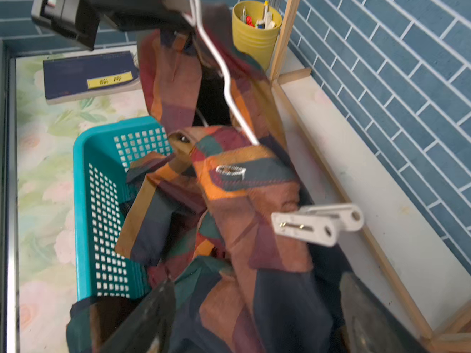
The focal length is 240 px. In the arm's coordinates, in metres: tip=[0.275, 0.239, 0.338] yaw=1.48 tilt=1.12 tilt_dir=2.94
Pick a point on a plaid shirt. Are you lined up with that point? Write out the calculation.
Plaid shirt: at (240, 193)
Going straight down, the gripper lands at: (203, 328)
Gap right in the image ~ 0.000 m
Gap up in the image ~ 0.061 m
Image right, in the arm's axes = (cos(yaw), sin(yaw)) = (cos(1.48), sin(1.48)) = (0.091, 0.996)
Image up, in the arm's axes = (-sin(yaw), cos(yaw)) = (-0.996, 0.091)
Move = gap right * image right + gap up * image up = 0.000 * (0.091, 0.996) + 0.061 * (-0.996, 0.091) = (-0.061, 0.006) m
Goal = tip + move = (0.275, 0.239) + (-0.061, 0.006) = (0.214, 0.245) m
Length of the move = sqrt((-0.061)**2 + 0.006**2) = 0.061 m
Lined up (within 0.02 m)? 0.061 >= 0.02, so no
